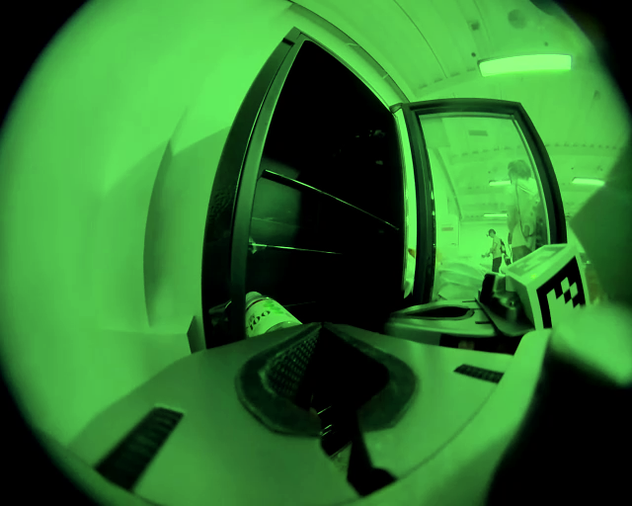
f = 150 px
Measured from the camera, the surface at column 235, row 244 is 11 cm away.
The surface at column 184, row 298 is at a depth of 33 cm.
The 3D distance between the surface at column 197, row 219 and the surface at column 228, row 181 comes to 37 cm.
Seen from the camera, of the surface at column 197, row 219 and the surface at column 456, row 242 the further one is the surface at column 456, row 242.
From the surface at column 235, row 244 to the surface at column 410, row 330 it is 16 cm.
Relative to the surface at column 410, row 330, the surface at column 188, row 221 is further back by 23 cm.
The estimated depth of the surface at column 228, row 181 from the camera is 10 cm.
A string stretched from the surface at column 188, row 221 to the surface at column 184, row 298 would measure 22 cm.
